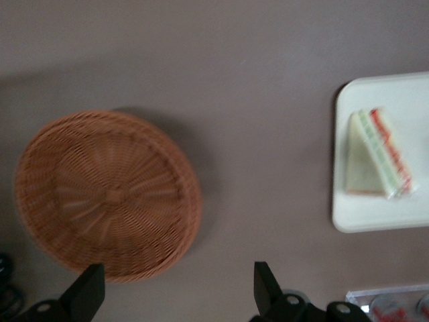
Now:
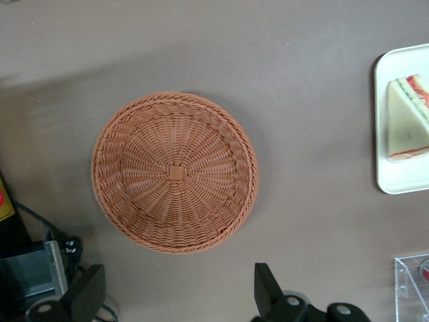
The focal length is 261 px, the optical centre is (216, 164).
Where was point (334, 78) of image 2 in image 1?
[292, 105]
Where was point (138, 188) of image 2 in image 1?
[72, 209]
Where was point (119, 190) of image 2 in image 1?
[49, 211]
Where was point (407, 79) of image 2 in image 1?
[370, 113]
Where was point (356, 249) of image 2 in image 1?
[307, 284]
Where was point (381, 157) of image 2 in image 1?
[338, 192]
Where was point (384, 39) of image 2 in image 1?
[349, 67]
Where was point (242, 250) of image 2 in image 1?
[187, 278]
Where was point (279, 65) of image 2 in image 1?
[233, 85]
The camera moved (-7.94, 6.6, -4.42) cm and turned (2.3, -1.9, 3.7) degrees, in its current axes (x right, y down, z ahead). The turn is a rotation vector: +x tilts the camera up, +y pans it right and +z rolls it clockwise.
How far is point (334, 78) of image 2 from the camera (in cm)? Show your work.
In image 1: (292, 105)
Lens distortion: small
With the camera's turn undone = (292, 105) rotated by (-2.3, 1.9, -3.7) degrees = (297, 110)
Shift in x = 297 - 334 = -37 px
Pixels from centre = 297 - 216 = 81 px
Depth = (focal length × move right - pixels from centre × move ahead) / shift = (261 × (-7.94) - 81 × (-4.42)) / (-37) = (-2072.34 - (-358.02)) / (-37) = -1714.32 / (-37) = 46.3 cm
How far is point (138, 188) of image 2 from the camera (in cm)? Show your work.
In image 1: (72, 209)
Lens distortion: small
With the camera's turn undone = (72, 209) rotated by (-2.3, 1.9, -3.7) degrees = (85, 228)
Shift in x = 85 - 138 = -53 px
Pixels from centre = 85 - 216 = -131 px
Depth = (focal length × move right - pixels from centre × move ahead) / shift = (261 × (-7.94) - (-131) × (-4.42)) / (-53) = (-2072.34 - 579.02) / (-53) = -2651.36 / (-53) = 50.0 cm
